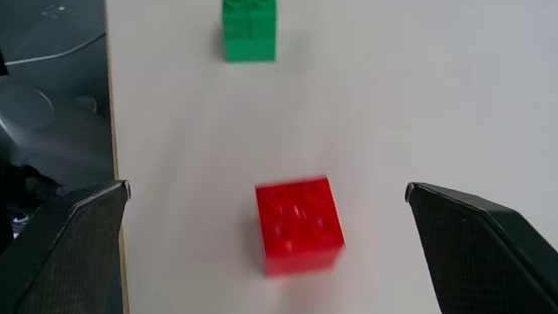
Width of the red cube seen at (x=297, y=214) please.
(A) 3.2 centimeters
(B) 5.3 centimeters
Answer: (A) 3.2 centimeters
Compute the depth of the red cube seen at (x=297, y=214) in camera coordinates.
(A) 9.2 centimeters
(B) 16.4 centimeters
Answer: (B) 16.4 centimeters
